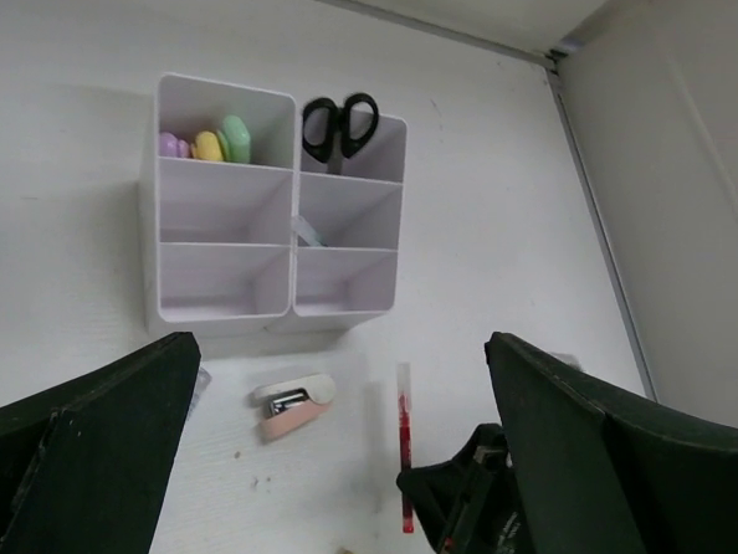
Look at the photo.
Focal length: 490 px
Of the spot at pixel (210,476) and the spot at pixel (491,27), the lower depth value goes to the spot at pixel (210,476).
Of the spot at pixel (227,363) and the spot at pixel (480,336), the lower depth value goes to the spot at pixel (227,363).
Of the spot at pixel (691,383) and the spot at pixel (62,21), the lower depth value goes to the spot at pixel (62,21).
The distance of the spot at pixel (691,383) from the spot at pixel (480,336) is about 38 cm.
In the real scene, the spot at pixel (227,363) and the spot at pixel (62,21) are separated by 33 cm, point to point.
